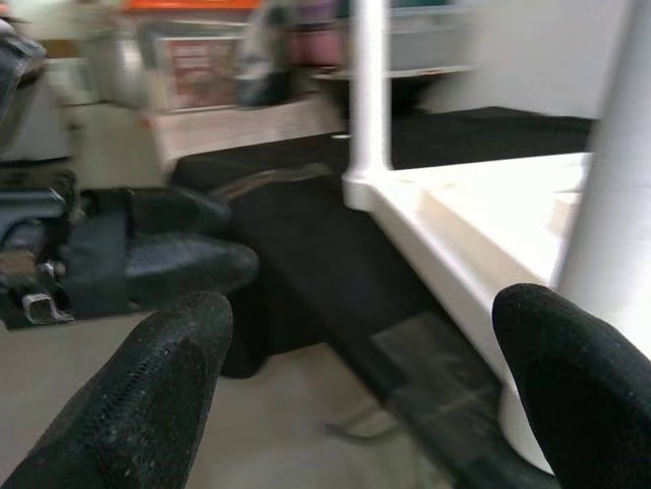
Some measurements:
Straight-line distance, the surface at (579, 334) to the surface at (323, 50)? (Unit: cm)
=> 100.5 cm
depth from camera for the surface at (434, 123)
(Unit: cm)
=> 81.4 cm
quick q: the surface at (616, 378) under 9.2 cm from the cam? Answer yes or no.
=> yes
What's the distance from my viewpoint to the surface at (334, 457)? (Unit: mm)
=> 811 mm
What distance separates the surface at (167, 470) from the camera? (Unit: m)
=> 0.069 m
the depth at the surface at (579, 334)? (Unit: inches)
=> 2.8 in
